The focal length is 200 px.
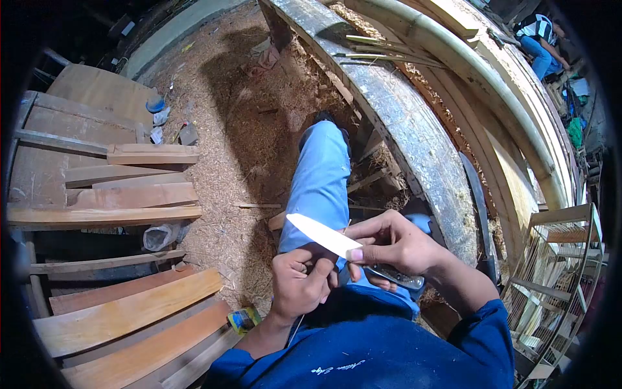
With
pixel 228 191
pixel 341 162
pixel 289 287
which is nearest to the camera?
pixel 289 287

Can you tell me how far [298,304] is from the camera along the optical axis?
0.719ft

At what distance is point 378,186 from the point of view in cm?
81.7

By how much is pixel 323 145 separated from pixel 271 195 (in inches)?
21.98

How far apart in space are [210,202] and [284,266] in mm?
862

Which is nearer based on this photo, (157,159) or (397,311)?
(397,311)

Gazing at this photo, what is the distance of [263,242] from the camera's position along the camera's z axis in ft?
2.929

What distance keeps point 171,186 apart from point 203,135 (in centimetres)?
37.8

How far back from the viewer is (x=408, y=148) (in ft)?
1.143

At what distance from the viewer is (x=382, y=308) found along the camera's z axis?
1.219 ft

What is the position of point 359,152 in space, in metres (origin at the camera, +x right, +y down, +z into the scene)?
(0.206, -0.195, 0.835)

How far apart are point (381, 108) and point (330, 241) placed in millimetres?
298

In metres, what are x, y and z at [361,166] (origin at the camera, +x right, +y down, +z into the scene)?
(0.209, -0.129, 0.815)

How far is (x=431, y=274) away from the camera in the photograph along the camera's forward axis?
0.725 ft

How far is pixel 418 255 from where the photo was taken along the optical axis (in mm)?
194

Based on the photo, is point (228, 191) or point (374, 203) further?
point (228, 191)

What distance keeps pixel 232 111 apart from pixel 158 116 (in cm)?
74.9

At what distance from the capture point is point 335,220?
429 millimetres

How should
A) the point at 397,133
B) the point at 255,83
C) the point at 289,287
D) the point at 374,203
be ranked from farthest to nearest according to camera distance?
the point at 255,83
the point at 374,203
the point at 397,133
the point at 289,287

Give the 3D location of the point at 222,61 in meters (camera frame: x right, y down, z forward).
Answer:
(-0.698, -1.065, 1.173)

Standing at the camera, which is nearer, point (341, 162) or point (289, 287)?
point (289, 287)

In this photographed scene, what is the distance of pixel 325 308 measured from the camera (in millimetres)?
344

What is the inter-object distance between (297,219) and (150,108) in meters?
1.961
